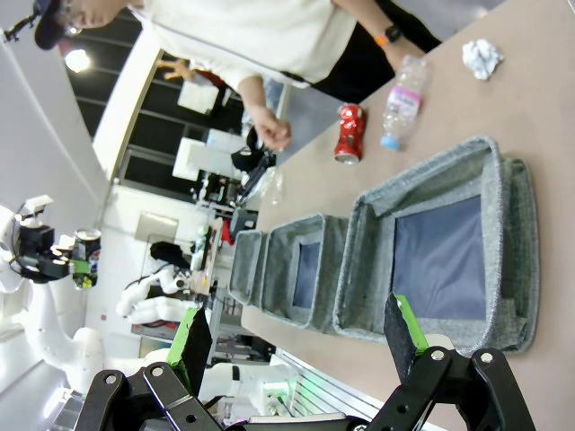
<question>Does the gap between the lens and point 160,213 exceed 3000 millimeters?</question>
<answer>yes</answer>
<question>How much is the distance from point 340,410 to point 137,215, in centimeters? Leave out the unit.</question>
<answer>505.8</answer>
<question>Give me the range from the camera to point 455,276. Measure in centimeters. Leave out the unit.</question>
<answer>37.7</answer>
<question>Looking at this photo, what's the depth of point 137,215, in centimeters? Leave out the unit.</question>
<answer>505.2</answer>
